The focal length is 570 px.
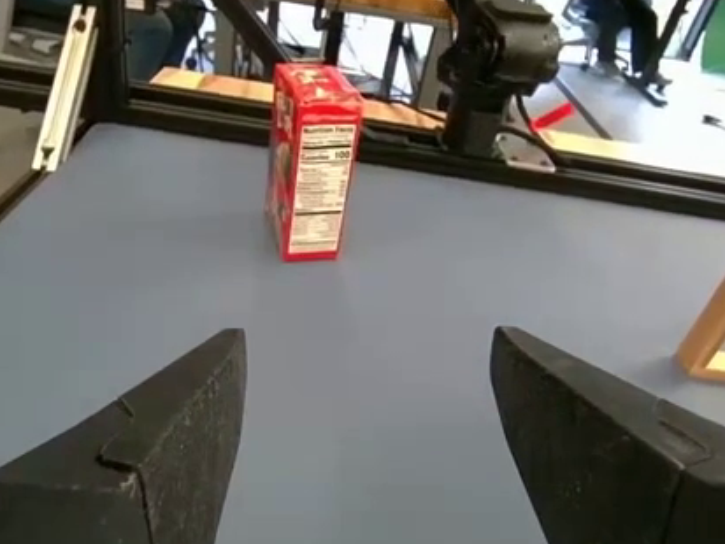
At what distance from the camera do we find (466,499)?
0.912 ft

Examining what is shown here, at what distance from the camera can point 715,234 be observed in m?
0.561

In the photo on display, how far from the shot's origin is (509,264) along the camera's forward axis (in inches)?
17.97

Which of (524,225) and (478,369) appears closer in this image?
(478,369)

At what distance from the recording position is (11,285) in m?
0.336

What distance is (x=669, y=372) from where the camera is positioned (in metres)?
0.384

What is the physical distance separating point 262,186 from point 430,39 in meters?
1.176

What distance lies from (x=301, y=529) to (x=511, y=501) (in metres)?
0.104

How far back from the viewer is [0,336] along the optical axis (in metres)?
0.303

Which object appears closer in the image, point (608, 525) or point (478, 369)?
point (608, 525)

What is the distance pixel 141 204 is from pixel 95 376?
180 mm

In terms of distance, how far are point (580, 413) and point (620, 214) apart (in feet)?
1.742

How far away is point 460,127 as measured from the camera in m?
0.555

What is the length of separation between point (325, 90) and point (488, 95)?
0.762ft

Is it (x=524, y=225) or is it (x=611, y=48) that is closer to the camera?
(x=524, y=225)

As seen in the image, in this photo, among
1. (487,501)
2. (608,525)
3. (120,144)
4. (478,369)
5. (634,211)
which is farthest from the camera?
(634,211)

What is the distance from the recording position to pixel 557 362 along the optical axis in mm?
92

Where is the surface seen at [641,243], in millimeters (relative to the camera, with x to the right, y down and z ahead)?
(248, -26, 520)

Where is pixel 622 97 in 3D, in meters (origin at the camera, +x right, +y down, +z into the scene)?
(1.789, -1.208, 3.993)

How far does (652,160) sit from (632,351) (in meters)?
0.332

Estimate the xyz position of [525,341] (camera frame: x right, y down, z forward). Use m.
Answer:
(0.028, 0.012, 0.101)

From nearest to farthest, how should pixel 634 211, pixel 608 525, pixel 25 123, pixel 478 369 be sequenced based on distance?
1. pixel 608 525
2. pixel 478 369
3. pixel 634 211
4. pixel 25 123

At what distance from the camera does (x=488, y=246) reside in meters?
0.473
